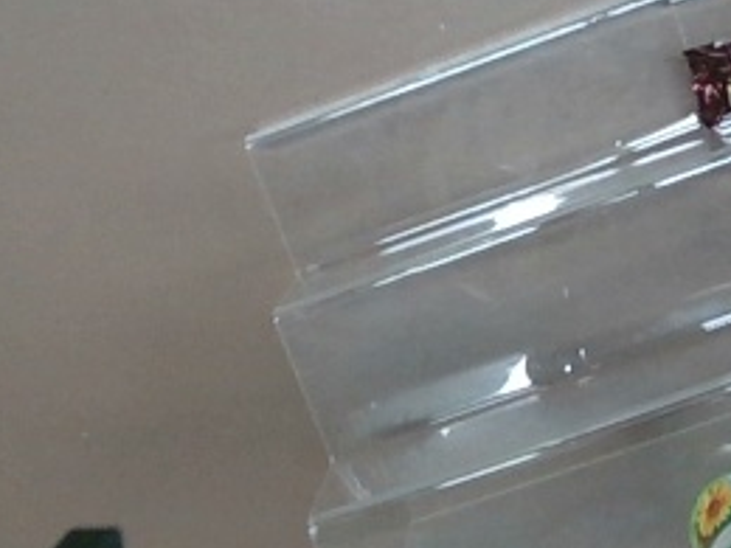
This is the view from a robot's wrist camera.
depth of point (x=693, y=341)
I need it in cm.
52.2

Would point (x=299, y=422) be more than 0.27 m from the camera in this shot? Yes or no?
yes

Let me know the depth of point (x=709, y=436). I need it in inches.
19.9

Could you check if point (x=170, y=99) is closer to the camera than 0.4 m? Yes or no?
no

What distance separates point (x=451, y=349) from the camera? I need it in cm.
59.2

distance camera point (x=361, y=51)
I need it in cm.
57.5

